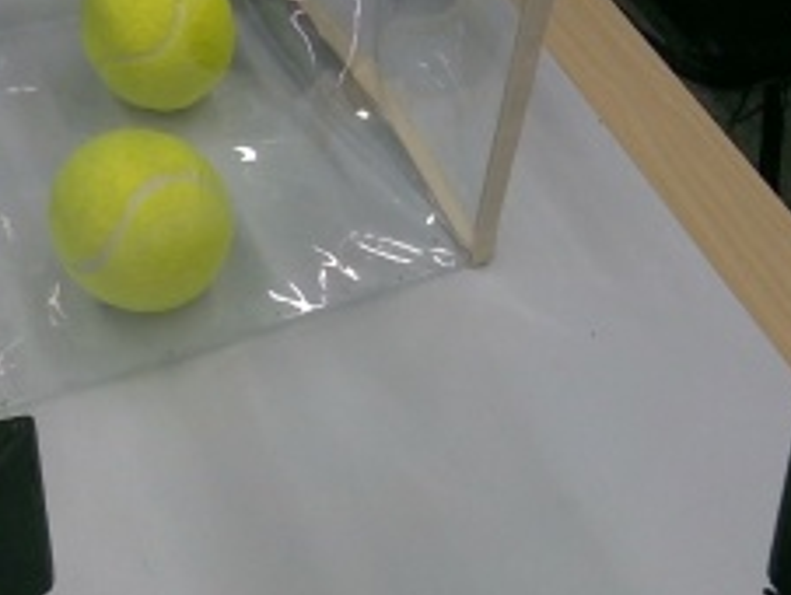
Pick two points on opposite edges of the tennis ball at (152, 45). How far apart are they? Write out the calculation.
Physical span: about 6.3 cm
Endpoints: (85, 45), (232, 45)
Span in the image = 232 - 85 = 147 px
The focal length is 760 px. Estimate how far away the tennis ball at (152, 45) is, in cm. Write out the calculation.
Distance = focal length * physical span / span in the image = 760 * 6.3 / 147 = 32.6 cm
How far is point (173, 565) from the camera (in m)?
0.263
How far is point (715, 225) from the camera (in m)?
0.413
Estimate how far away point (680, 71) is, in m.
1.482
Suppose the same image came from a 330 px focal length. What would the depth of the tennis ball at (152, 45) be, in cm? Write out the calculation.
Distance = focal length * physical span / span in the image = 330 * 6.3 / 147 = 14.1 cm
